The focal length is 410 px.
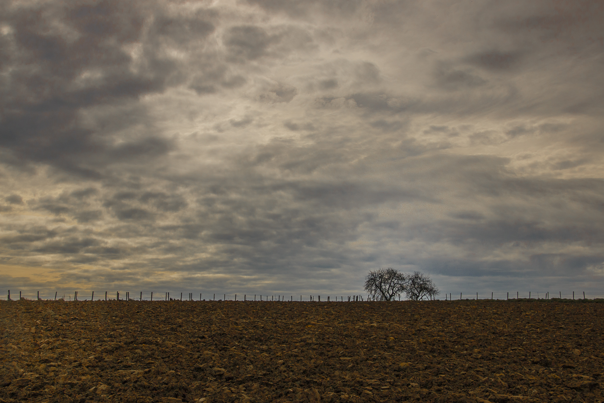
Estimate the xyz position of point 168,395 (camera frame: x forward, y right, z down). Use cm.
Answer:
(1650, -532, 776)

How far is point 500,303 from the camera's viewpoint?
137 ft

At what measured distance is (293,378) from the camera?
18062 mm

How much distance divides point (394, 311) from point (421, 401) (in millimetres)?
19079

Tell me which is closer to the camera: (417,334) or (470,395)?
(470,395)

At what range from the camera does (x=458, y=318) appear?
3050 cm

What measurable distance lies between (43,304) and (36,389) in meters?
18.7

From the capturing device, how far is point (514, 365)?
20.0 m

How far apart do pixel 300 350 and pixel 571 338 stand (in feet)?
53.6

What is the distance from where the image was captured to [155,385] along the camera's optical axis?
17.2 metres

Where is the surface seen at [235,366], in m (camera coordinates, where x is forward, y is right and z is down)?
(19.66, -3.15, 7.85)

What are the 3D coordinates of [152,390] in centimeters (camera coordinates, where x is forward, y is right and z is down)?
(1700, -618, 777)

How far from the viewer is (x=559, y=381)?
17.9 meters

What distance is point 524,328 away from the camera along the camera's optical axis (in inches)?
1065

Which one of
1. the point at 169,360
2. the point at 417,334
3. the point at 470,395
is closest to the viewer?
the point at 470,395

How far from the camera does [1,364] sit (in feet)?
61.5

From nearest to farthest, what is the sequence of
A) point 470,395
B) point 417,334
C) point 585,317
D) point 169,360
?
1. point 470,395
2. point 169,360
3. point 417,334
4. point 585,317

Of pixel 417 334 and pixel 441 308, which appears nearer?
pixel 417 334

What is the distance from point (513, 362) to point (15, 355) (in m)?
24.3

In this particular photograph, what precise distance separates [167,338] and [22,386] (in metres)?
7.47

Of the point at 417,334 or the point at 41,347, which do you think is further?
the point at 417,334

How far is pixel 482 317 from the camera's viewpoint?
31031 millimetres

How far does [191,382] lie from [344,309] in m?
18.9
